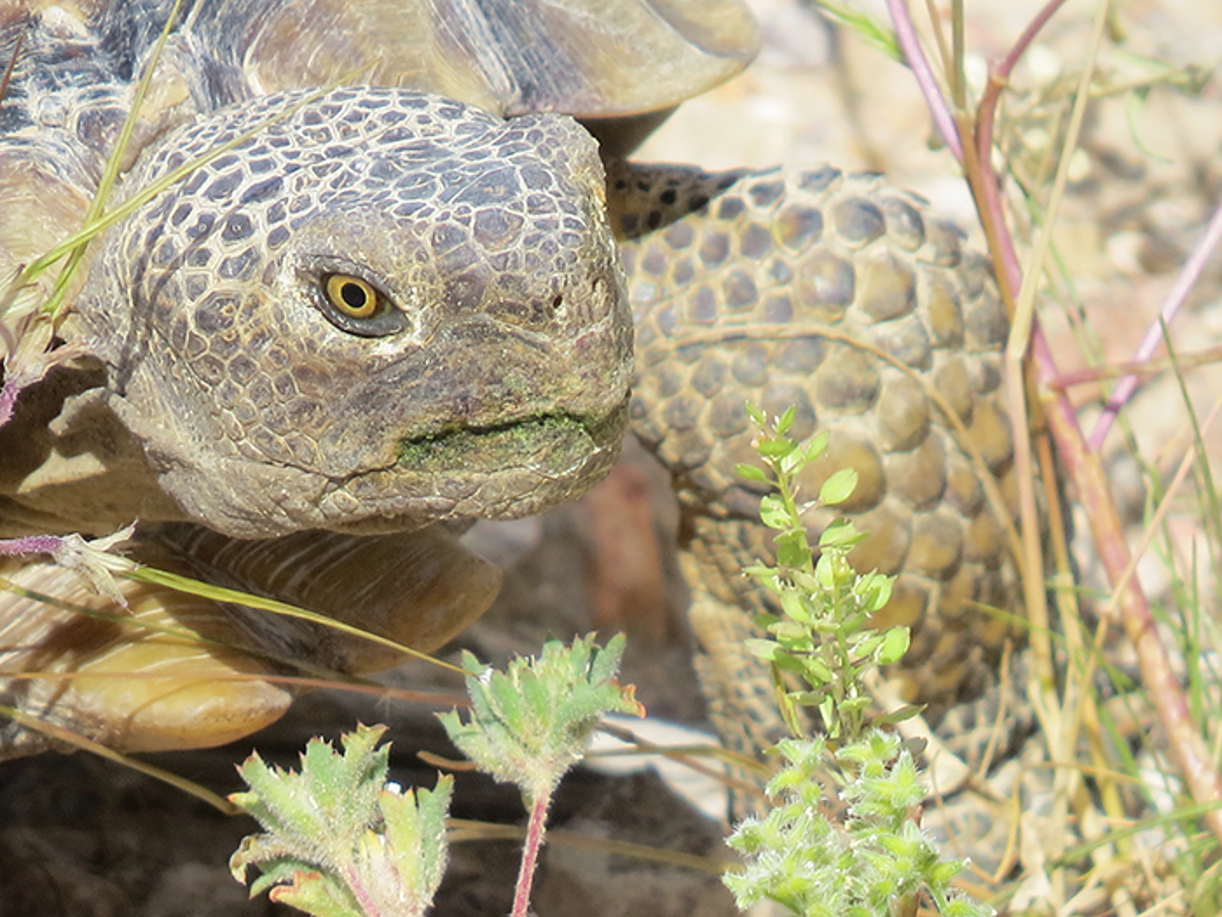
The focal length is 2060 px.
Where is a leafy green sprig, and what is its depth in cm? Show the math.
Pixel: (817, 591)
Edges: (782, 416), (849, 737)
Size in the image = sqrt((849 - 782)^2 + (737 - 416)^2) = 328 px
Real size: about 2.9 cm
Depth = focal length * real size / size in the image = 2060 * 2.9 / 328 = 18.2 cm
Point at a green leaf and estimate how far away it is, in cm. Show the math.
Pixel: (540, 713)
Edges: (468, 757), (622, 650)
Size in the image = sqrt((622 - 468)^2 + (757 - 650)^2) = 188 px
Real size: about 1.6 cm
Depth = focal length * real size / size in the image = 2060 * 1.6 / 188 = 17.5 cm
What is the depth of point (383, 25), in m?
0.21
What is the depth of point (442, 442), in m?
0.18
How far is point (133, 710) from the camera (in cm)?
21.3
